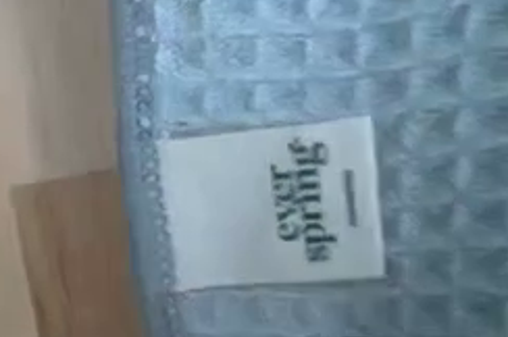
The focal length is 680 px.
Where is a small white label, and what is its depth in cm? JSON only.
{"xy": [271, 200], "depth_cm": 11.0}
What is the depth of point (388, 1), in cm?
10.0
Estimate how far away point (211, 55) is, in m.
0.107
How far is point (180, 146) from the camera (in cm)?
11.1
